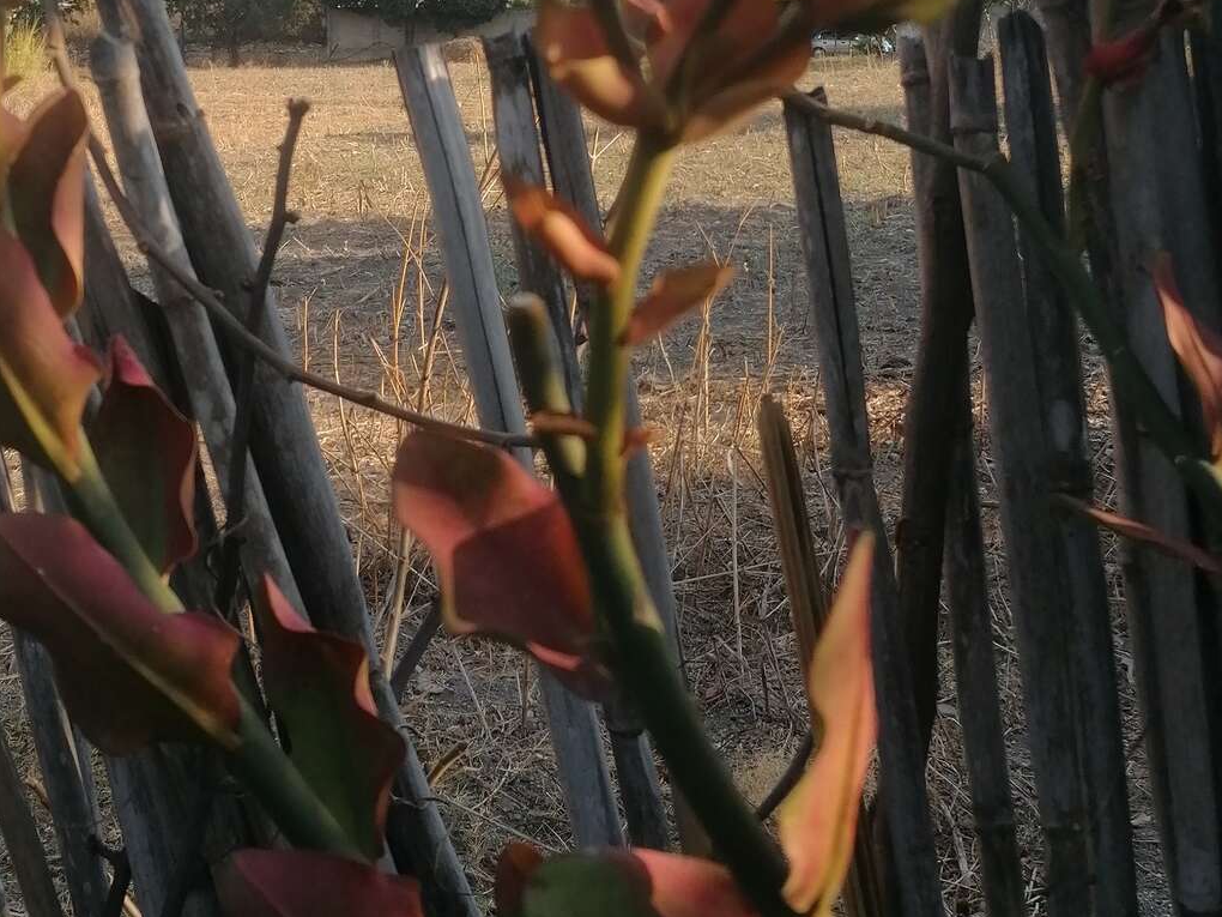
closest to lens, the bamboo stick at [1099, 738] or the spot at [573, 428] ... spot at [573, 428]
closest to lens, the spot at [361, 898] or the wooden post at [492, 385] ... spot at [361, 898]
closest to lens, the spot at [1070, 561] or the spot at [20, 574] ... spot at [20, 574]
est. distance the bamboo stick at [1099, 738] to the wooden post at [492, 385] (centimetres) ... 49.2
